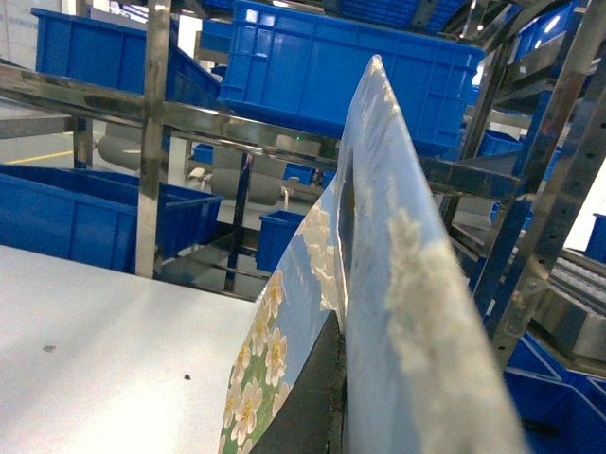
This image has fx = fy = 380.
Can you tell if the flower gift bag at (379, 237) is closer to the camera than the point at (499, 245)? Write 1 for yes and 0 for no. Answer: 1
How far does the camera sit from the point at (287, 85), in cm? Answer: 62.1 cm.
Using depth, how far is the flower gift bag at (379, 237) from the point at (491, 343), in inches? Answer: Estimated: 28.3 in.
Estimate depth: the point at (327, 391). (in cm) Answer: It's roughly 7.0 cm from the lens.
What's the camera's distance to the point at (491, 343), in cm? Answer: Approximately 68.6 cm.
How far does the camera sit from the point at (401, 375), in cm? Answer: The point at (401, 375) sits about 6.2 cm away.
